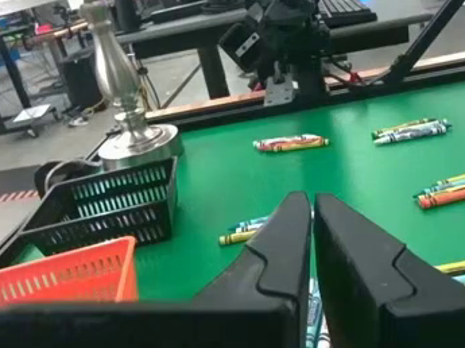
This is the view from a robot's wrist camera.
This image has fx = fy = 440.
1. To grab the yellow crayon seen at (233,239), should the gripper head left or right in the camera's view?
left
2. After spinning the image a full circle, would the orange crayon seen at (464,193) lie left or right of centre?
right
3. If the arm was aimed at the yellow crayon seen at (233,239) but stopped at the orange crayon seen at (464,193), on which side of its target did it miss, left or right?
right
